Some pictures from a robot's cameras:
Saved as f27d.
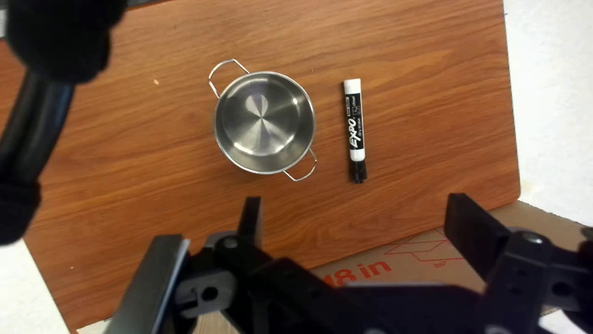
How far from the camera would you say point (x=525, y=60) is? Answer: roughly 42.6 centimetres
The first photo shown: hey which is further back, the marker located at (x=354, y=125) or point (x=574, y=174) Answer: point (x=574, y=174)
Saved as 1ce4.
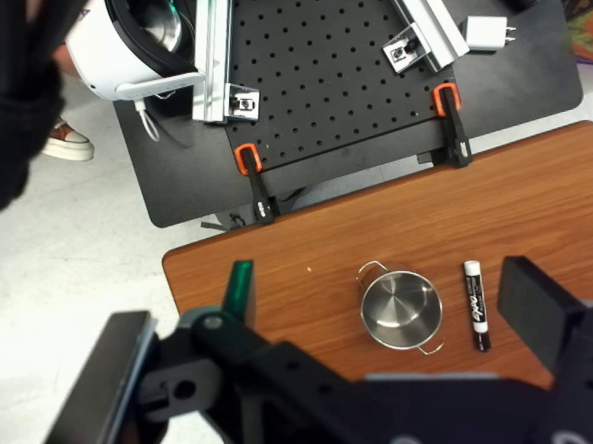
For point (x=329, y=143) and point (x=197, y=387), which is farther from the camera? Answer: point (x=329, y=143)
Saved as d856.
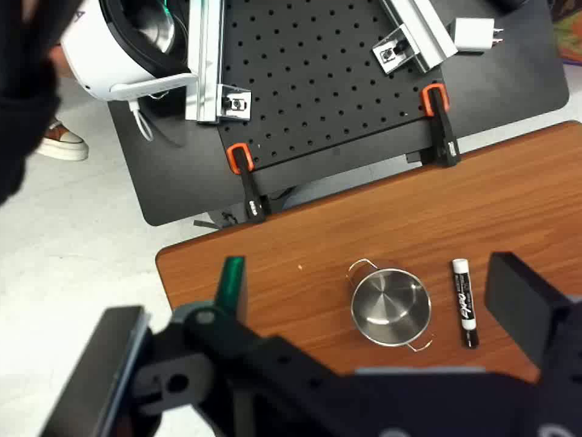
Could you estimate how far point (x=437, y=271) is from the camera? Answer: roughly 61.0 centimetres
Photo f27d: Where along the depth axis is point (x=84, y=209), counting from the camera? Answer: roughly 38.2 centimetres
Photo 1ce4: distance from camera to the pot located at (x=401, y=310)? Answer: roughly 61.5 centimetres
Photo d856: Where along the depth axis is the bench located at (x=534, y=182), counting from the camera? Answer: roughly 59.3 centimetres
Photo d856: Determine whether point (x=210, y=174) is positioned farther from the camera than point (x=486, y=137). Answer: no
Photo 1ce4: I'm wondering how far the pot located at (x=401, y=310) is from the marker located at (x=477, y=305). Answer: roughly 10.0 centimetres
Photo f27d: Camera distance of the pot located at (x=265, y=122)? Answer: roughly 38.8 centimetres
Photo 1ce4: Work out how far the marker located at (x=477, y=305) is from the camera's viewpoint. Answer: roughly 60.2 centimetres
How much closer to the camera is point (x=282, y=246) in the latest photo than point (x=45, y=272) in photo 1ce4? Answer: 94.6 centimetres
